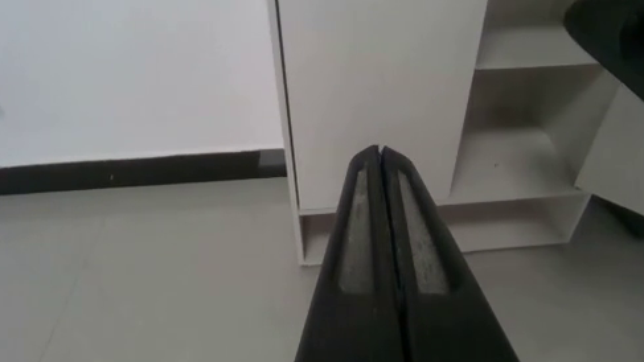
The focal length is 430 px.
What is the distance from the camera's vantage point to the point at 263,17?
711 mm

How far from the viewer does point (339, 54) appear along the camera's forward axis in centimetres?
49.8

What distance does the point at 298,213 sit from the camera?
0.66 meters

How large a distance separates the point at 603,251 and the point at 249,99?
713 mm

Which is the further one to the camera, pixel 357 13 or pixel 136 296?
pixel 136 296

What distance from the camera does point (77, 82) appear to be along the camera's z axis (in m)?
0.76

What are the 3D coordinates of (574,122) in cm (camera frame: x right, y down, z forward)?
(41.0, -9.6, 67.5)

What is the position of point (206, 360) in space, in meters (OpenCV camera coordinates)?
(-0.169, 0.263, 0.639)

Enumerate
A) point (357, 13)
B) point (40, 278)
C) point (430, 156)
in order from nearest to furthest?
point (357, 13)
point (430, 156)
point (40, 278)

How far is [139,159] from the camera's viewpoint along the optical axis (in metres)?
0.86

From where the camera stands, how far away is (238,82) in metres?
0.78

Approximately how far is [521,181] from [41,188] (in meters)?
0.90

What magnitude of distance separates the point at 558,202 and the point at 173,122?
73.2 cm

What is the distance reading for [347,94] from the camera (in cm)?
53.2

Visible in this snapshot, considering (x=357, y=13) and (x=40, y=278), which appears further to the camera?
(x=40, y=278)

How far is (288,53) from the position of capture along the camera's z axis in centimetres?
49.1

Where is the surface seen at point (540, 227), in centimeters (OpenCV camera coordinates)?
(41.3, 8.9, 79.3)

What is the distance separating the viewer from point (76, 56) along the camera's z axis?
734mm

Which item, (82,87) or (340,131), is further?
(82,87)

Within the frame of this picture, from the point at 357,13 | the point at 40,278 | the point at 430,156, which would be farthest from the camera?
the point at 40,278

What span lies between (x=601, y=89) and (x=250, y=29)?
55.2 centimetres

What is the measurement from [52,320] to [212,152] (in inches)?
15.16

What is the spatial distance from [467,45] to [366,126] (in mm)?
158
